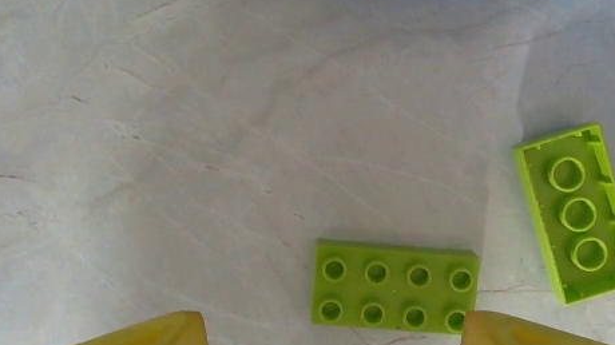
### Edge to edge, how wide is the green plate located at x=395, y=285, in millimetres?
32 mm

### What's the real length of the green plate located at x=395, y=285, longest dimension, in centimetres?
6.2 cm

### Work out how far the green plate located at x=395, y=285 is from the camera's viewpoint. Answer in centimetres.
20.0 cm

